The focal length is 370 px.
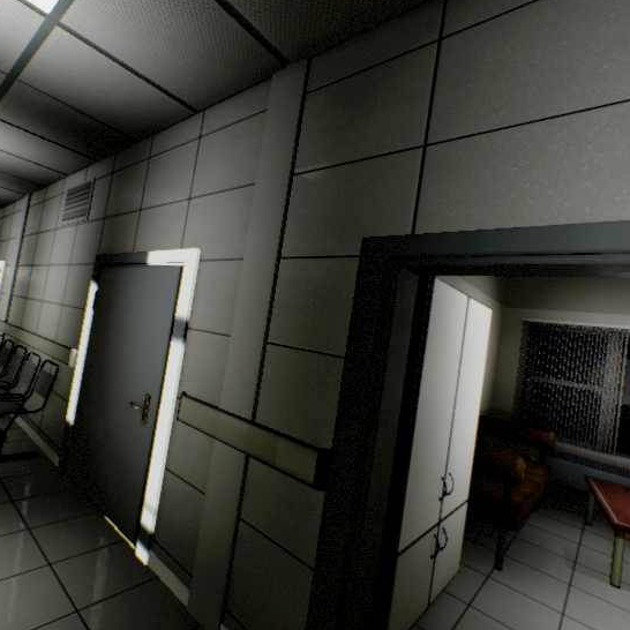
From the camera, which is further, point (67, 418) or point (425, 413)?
point (67, 418)

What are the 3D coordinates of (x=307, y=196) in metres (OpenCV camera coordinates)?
(-0.04, -0.65, 2.04)

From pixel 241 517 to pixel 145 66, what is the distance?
2.87m

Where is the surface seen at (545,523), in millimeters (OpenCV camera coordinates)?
(2597, 2355, 4215)

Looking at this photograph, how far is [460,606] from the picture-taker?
2575 mm

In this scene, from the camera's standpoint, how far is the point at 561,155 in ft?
4.27

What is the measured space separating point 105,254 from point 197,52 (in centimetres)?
219

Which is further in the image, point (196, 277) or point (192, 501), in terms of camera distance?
point (196, 277)

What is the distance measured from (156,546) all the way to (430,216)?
2691 mm

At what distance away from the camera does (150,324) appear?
2.88 metres

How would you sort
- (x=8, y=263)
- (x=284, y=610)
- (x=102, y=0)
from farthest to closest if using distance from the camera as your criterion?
(x=8, y=263) > (x=102, y=0) > (x=284, y=610)

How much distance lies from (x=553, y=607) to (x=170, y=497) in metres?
2.88

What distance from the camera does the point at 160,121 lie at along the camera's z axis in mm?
3093

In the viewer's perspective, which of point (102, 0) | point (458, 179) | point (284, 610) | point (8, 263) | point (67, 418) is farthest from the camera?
point (8, 263)

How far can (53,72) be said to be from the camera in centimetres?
262

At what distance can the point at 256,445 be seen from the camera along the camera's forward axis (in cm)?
196

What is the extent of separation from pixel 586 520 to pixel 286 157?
5231mm

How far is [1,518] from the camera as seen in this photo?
2.71 metres

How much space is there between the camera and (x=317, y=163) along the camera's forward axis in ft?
6.64

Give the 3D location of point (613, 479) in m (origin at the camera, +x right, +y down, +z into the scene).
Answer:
(3.79, 2.10, 4.77)

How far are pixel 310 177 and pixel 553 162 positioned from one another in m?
1.15

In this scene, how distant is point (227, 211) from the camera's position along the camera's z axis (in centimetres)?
249
